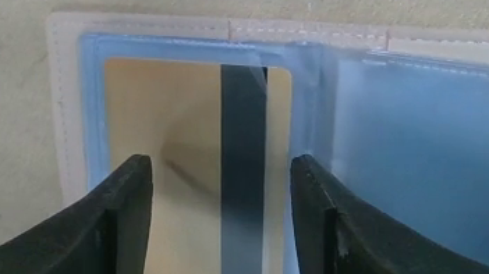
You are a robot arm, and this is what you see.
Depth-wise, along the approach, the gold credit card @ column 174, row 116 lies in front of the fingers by 23 mm.
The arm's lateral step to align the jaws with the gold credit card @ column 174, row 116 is 14 mm left.
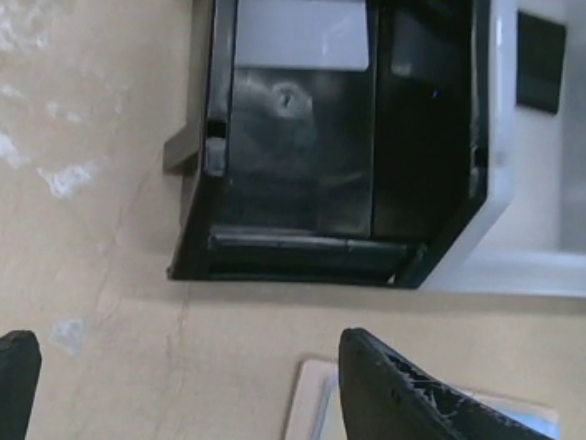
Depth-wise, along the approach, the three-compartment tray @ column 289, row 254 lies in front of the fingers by 98 mm.
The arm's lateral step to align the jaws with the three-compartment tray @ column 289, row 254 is 38 mm right.
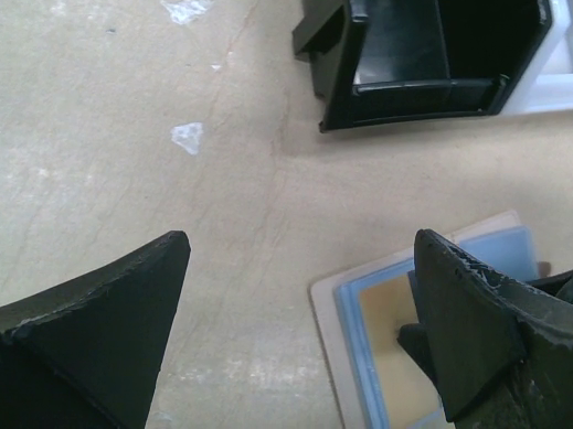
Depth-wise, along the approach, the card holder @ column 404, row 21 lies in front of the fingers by 180 mm.
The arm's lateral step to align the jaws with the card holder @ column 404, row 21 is 63 mm right.
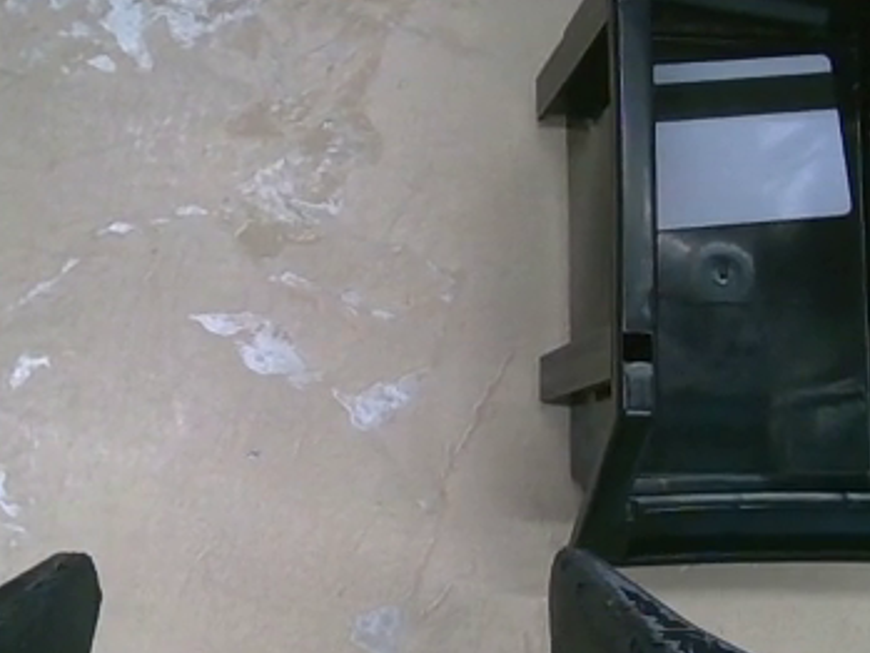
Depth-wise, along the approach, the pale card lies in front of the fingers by 191 mm.
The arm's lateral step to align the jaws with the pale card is 132 mm right.
